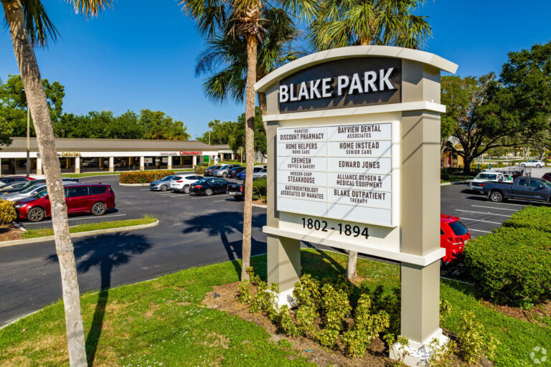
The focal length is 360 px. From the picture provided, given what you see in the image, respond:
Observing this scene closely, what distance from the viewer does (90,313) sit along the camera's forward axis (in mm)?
7598

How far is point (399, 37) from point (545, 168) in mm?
75504

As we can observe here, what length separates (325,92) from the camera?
6.98 m

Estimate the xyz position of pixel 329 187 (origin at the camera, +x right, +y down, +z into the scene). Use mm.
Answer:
(1033, 75, 6938)

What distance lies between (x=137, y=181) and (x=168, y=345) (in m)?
35.8

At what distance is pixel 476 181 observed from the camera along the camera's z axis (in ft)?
98.1

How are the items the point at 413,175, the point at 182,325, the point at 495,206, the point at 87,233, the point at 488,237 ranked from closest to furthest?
the point at 413,175
the point at 182,325
the point at 488,237
the point at 87,233
the point at 495,206

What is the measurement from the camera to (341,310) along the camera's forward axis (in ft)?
22.0

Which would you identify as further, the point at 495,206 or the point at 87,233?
the point at 495,206

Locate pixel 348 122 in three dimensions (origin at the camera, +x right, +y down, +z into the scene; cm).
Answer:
(134, -112, 670)

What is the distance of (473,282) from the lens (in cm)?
953

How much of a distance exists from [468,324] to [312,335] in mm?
2604

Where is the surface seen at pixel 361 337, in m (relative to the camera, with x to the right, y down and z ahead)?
(1.38, 2.49, 5.86)

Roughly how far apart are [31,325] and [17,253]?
22.0ft

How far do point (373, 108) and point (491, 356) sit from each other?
438 centimetres

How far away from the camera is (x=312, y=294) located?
25.2ft

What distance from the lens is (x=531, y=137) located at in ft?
131

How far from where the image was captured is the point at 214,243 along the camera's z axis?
46.5 ft

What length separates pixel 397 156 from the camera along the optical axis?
6.00 metres

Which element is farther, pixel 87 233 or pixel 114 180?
pixel 114 180

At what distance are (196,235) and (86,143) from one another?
49032 millimetres

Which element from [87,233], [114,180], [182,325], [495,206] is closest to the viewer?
[182,325]

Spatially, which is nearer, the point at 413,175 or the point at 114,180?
the point at 413,175
